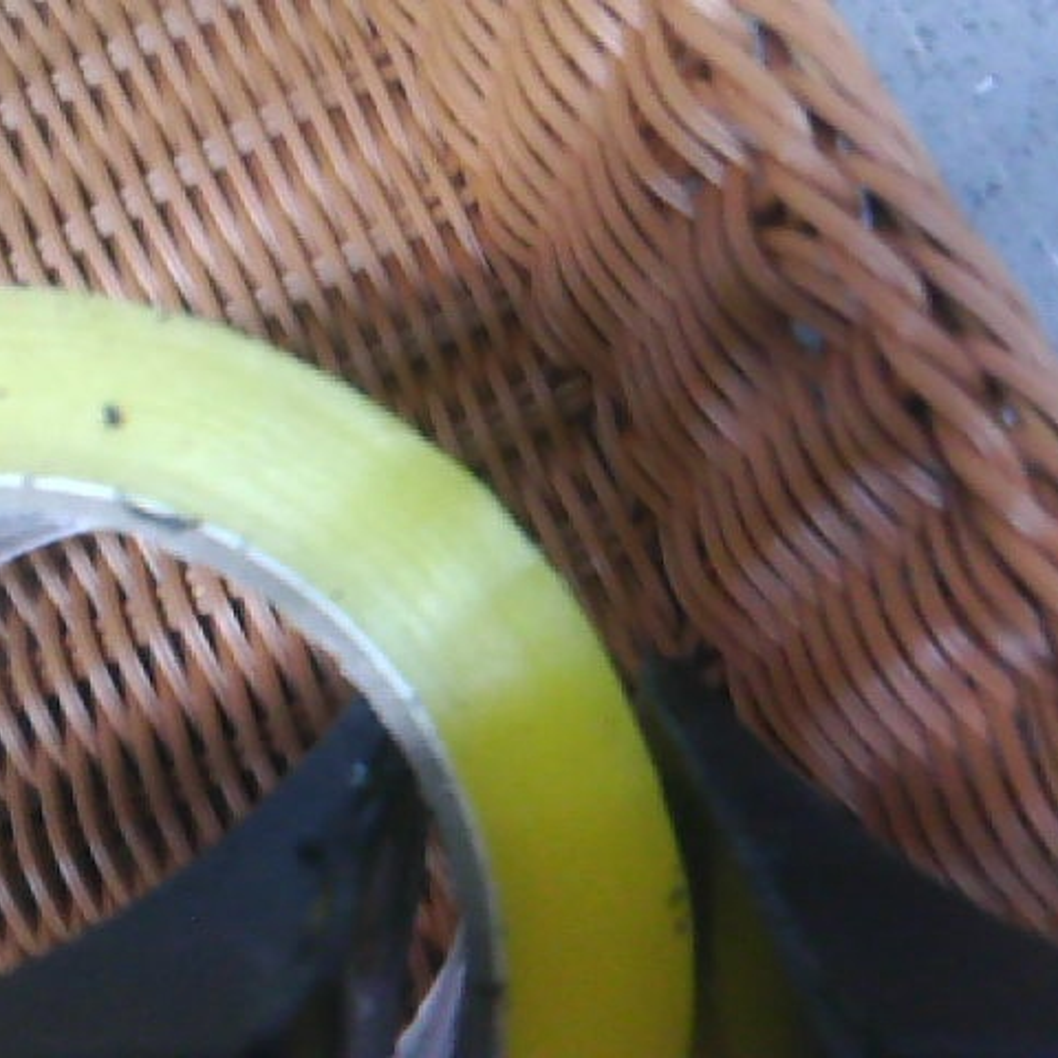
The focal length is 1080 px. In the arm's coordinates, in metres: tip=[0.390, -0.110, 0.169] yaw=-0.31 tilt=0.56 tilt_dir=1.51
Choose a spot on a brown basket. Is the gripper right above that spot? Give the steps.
Brown basket: at (642, 247)
Going straight down, the gripper lands at: (524, 794)
Offset right in the picture ≈ 0.012 m
Offset up in the picture ≈ 0.070 m
Picture right, in the arm's axes = (cos(yaw), sin(yaw)) = (cos(-0.31), sin(-0.31)) = (0.952, -0.305)
Picture up, in the arm's axes = (-sin(yaw), cos(yaw)) = (0.305, 0.952)
Move = offset right * picture right + offset up * picture up = 0.012 * (0.952, -0.305) + 0.070 * (0.305, 0.952) = (0.033, 0.063) m
Target = tip + move = (0.390, -0.110) + (0.033, 0.063) = (0.423, -0.047) m
Length of the move = sqrt(0.033^2 + 0.063^2) = 0.071 m
Lined up (within 0.02 m)? 0.071 >= 0.02, so no
